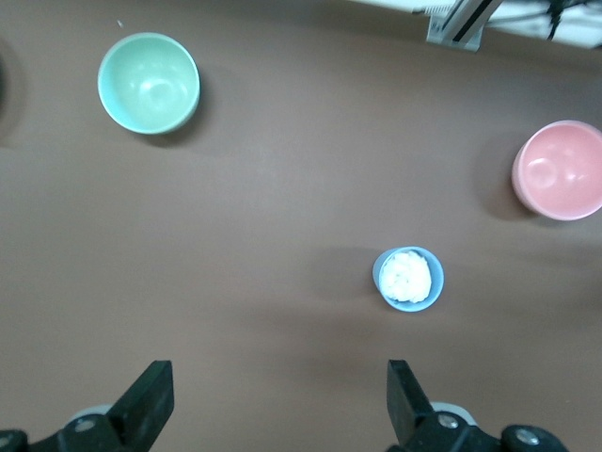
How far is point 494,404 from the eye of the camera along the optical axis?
54.6 centimetres

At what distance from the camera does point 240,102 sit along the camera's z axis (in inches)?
21.41

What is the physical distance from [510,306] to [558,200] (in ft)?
0.567

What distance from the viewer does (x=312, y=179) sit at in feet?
1.789

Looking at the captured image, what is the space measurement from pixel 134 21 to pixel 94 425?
0.607m

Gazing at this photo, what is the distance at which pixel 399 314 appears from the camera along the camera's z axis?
546 millimetres

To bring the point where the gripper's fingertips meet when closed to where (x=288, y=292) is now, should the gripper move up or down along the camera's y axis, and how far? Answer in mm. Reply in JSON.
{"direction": "down", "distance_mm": 31}

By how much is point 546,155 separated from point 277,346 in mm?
491

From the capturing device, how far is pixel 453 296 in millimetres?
546

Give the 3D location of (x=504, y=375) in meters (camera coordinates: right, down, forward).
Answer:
(0.303, 0.219, 0.546)

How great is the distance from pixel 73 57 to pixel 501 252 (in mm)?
708

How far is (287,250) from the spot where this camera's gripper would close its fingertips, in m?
0.383

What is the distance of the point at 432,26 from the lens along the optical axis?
543 millimetres

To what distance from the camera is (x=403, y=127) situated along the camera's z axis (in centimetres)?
54.6

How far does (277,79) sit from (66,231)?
38.9 centimetres

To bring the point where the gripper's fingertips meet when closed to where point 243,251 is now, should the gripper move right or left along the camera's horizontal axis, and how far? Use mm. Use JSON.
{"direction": "left", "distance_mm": 80}

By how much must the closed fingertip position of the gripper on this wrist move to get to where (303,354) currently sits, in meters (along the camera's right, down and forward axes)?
(0.009, 0.124, 0.381)

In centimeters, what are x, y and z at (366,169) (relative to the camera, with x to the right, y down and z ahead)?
(9.3, -9.0, 54.6)

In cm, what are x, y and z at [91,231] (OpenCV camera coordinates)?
(-31.8, 0.2, 54.3)

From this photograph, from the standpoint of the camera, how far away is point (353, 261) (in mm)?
546

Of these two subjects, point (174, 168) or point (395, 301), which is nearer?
point (395, 301)

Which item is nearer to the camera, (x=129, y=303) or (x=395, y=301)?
(x=395, y=301)

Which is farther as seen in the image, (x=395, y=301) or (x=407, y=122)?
(x=407, y=122)

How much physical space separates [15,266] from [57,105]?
249mm

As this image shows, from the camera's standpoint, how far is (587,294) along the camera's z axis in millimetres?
547
